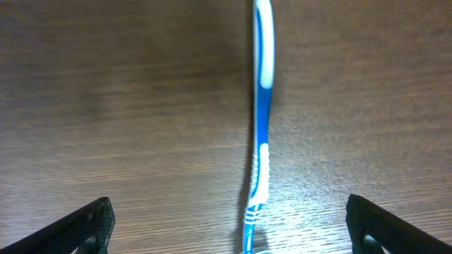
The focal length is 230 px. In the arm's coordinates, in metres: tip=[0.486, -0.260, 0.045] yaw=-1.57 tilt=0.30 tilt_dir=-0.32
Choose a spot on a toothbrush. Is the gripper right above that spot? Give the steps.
Toothbrush: at (264, 27)
Where the gripper would land: (216, 170)
Error right in the picture ≈ 0.024 m
Error up in the picture ≈ 0.083 m
Picture right, in the arm's axes = (cos(yaw), sin(yaw)) = (cos(-1.57), sin(-1.57)) = (0.001, -1.000)
Picture up, in the arm's axes = (-sin(yaw), cos(yaw)) = (1.000, 0.001)
Move = error right × picture right + error up × picture up = 0.024 × (0.001, -1.000) + 0.083 × (1.000, 0.001) = (0.083, -0.024) m
Goal = tip + move = (0.486, -0.260) + (0.083, -0.024) = (0.569, -0.284) m
Length of the move = √(0.083² + (-0.024)²) = 0.086 m
Lined up (within 0.02 m)? 0.086 ≥ 0.02, so no
